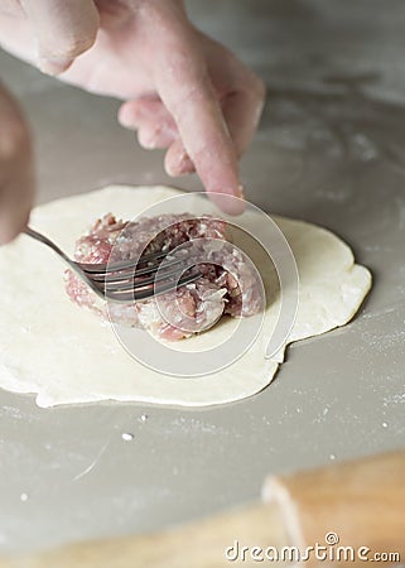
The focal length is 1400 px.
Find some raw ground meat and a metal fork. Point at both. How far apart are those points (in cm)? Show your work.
Raw ground meat: at (182, 302), depth ≈ 66.4 cm
Metal fork: at (126, 274), depth ≈ 66.3 cm
Gap in the image plane ≈ 2.9 cm
Depth gap = 66.4 - 66.3 = 0.1 cm
Straight-line distance = sqrt(gap in the image plane^2 + depth gap^2) = sqrt(2.9^2 + 0.1^2) = 2.9 cm
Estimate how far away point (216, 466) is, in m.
0.611
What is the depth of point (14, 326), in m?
0.681
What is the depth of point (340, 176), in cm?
81.0
